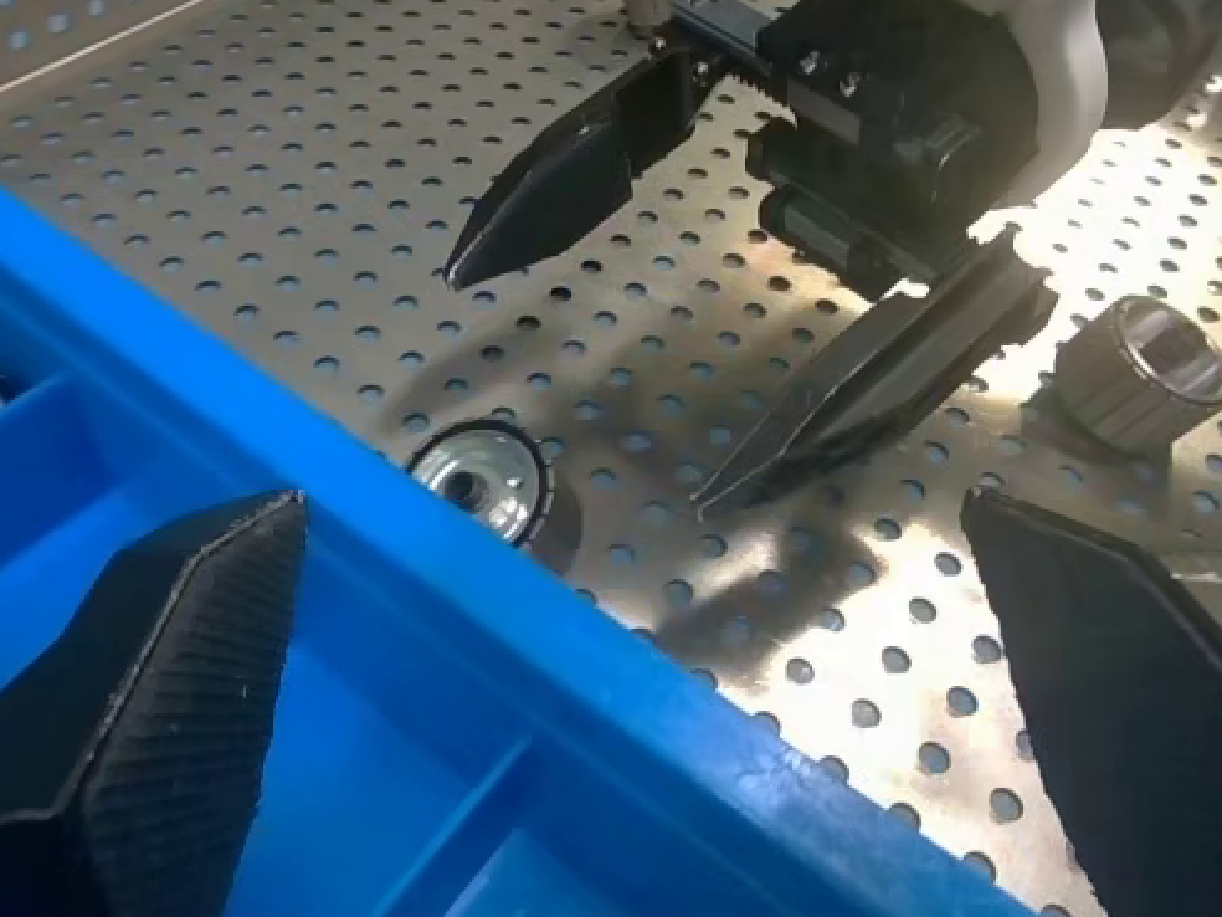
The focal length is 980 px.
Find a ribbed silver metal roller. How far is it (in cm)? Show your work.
Position in the image: (1141, 374)
Edges: (1081, 426), (1200, 328)
Size in pixels = √((1200 - 1081)² + (426 - 328)²) = 154 px
Real size ≈ 3.9 cm
Depth = focal length · real size / size in pixels = 980 · 3.9 / 154 = 24.8 cm
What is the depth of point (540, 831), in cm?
16.4
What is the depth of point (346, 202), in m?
0.294
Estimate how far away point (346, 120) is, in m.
0.322
